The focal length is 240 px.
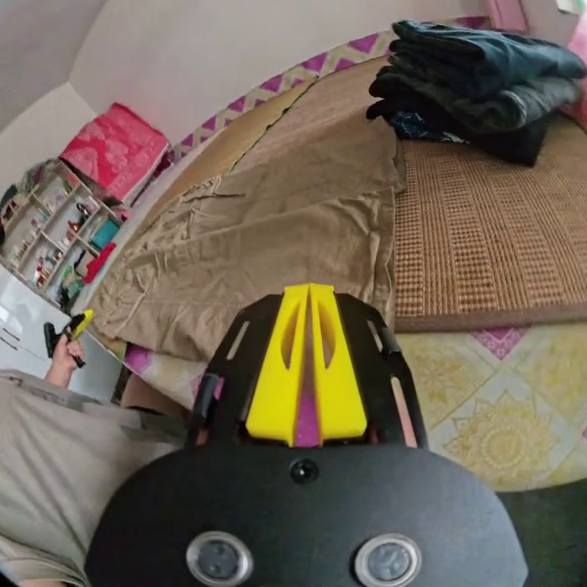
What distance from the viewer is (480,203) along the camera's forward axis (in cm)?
29.1

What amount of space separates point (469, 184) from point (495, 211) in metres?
0.080

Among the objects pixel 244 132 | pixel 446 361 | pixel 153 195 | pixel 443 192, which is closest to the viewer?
pixel 446 361

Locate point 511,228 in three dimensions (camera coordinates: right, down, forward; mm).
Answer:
(312, -94, 245)

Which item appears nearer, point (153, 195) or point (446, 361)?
point (446, 361)

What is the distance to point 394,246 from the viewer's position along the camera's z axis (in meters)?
0.346

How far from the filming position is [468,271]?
26.2 centimetres

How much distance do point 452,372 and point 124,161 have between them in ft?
11.608

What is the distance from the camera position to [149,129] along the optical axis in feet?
7.860

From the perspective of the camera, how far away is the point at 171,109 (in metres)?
2.164

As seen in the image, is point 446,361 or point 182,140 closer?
point 446,361

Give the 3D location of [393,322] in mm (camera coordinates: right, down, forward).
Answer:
(125, 37, 283)

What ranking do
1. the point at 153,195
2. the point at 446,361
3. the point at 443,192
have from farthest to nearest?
the point at 153,195, the point at 443,192, the point at 446,361

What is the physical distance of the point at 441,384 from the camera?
0.237 meters

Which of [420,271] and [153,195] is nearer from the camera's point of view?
[420,271]

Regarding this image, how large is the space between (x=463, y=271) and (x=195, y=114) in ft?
10.189

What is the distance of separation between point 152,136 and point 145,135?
0.345 feet

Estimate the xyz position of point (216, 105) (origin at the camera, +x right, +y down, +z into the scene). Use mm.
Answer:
(-869, -2005, 2040)

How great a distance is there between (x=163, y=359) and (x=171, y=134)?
10.495 feet

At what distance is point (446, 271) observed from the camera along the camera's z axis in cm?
28.1

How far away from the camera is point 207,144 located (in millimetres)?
2050

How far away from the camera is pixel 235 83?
1789mm

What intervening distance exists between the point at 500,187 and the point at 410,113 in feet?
0.941
